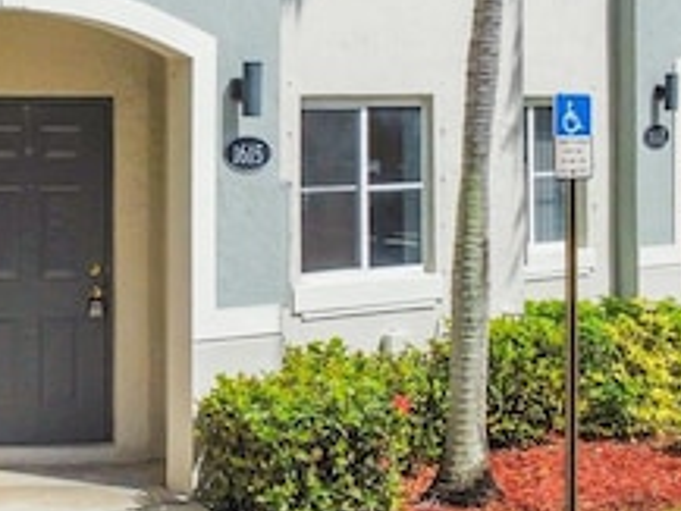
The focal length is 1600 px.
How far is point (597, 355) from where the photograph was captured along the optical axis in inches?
504

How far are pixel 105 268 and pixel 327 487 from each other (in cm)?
271

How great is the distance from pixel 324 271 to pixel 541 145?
2873mm

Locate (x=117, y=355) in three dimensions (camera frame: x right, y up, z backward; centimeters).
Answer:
(-161, -73, -1155)

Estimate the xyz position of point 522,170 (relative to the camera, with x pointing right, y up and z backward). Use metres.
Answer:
(1.54, 0.73, -13.84)

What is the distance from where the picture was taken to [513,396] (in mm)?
12320

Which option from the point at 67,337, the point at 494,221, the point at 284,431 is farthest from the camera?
the point at 494,221

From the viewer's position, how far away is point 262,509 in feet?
31.9

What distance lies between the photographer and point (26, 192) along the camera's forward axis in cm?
1129

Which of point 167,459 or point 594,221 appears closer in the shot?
point 167,459

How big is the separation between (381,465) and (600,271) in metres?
5.27

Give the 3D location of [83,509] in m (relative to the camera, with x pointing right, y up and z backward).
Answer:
(-1.65, -1.63, -10.26)

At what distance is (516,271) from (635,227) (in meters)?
1.48

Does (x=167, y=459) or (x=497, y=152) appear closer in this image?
(x=167, y=459)

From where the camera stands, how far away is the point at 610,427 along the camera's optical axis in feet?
42.6

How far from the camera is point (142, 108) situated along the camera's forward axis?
37.8 feet

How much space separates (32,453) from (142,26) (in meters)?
3.28

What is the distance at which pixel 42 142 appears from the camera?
11322 mm

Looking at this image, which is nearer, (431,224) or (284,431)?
(284,431)

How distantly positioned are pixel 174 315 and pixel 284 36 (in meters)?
2.56

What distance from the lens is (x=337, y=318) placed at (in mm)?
12291

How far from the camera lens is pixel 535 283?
46.3ft

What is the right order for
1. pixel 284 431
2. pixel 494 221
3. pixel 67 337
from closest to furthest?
1. pixel 284 431
2. pixel 67 337
3. pixel 494 221
